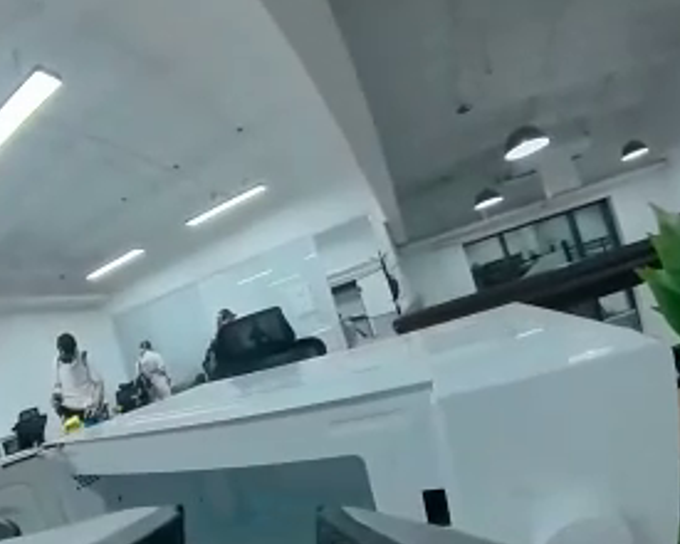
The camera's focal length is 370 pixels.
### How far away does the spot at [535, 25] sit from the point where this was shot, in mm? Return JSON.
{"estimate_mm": 3010}

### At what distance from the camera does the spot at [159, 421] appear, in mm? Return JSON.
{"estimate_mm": 226}

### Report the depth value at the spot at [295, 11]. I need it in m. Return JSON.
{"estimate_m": 1.332}

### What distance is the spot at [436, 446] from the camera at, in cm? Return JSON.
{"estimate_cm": 17.2}

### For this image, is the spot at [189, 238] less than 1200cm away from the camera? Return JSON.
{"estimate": true}

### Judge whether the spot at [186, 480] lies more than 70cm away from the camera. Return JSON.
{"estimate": false}

